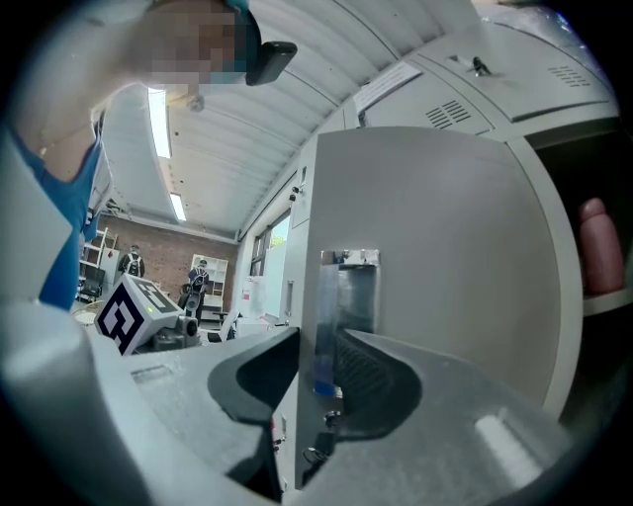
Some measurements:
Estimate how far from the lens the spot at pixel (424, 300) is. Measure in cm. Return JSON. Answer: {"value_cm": 9}
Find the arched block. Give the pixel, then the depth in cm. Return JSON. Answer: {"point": null, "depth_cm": null}
